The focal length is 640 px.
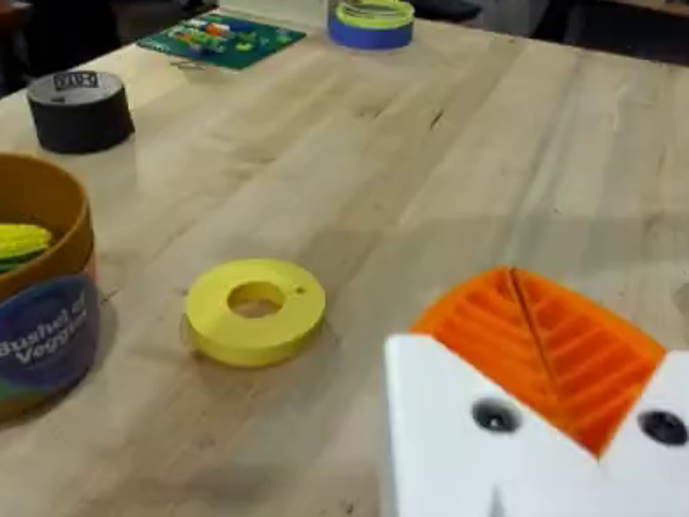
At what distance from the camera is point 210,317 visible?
0.40 metres

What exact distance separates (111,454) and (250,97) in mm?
471

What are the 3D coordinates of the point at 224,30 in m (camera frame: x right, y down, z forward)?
(-0.162, -0.308, 0.867)

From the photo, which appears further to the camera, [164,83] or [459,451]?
[164,83]

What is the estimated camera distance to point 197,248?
481mm

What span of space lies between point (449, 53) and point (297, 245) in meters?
0.48

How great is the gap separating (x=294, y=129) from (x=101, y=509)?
0.43 metres

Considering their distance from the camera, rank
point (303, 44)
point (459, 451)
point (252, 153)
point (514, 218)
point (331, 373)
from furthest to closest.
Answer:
point (303, 44) > point (252, 153) > point (514, 218) > point (331, 373) > point (459, 451)

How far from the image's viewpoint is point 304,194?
1.806 ft

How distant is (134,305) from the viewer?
427 mm

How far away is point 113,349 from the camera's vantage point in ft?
1.30

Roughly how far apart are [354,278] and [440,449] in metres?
0.35

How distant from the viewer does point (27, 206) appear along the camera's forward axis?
399mm

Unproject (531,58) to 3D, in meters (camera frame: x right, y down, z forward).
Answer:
(0.253, -0.270, 0.860)

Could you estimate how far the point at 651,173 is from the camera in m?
0.61

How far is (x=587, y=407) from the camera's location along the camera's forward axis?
0.12 metres

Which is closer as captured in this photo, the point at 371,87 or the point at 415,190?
the point at 415,190

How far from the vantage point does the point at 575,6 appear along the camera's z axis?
154.1cm

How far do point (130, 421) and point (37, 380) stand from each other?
2.06 inches

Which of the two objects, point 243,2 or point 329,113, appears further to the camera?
point 243,2

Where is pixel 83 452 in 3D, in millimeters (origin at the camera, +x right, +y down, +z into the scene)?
(-135, 100, 334)

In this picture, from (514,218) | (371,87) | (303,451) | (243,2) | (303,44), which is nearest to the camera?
(303,451)

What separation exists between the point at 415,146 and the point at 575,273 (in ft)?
0.73
